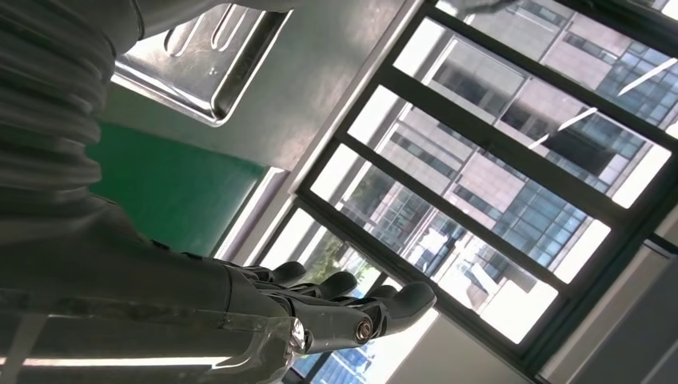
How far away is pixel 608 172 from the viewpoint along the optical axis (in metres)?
2.125

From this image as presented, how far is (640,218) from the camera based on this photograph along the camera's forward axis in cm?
201.5

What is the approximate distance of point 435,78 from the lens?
2.419m

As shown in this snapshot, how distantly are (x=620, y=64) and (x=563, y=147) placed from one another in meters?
0.628

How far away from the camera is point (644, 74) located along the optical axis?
213.2cm

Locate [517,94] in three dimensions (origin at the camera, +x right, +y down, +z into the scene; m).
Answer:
(1.211, -0.691, 2.303)

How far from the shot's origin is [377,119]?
8.099 feet

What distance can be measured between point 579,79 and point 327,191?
1823 millimetres

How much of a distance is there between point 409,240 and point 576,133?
1.273 meters

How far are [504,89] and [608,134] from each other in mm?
691

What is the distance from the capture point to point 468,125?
7.673 feet

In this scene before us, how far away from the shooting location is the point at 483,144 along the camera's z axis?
2310 millimetres

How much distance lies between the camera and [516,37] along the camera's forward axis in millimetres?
2328

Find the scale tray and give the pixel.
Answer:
[199, 65]

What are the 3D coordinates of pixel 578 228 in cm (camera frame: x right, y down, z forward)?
(151.1, 20.0, 214.3)
